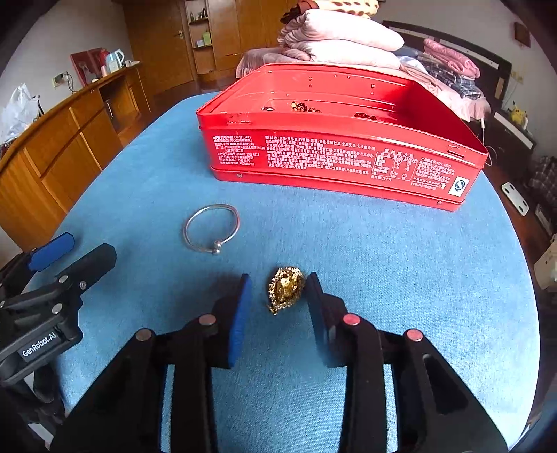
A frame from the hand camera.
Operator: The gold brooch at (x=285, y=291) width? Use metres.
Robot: 0.020m.
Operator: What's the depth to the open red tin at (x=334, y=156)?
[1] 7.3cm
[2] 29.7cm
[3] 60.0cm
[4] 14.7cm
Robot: 4
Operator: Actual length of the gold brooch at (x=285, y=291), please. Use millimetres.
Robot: 30mm.
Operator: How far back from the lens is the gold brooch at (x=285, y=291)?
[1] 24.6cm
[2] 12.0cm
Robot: 2
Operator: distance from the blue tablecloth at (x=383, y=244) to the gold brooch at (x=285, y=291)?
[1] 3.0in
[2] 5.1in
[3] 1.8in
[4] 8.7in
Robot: 1
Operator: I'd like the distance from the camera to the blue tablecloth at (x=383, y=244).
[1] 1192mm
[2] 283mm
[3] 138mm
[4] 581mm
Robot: 3
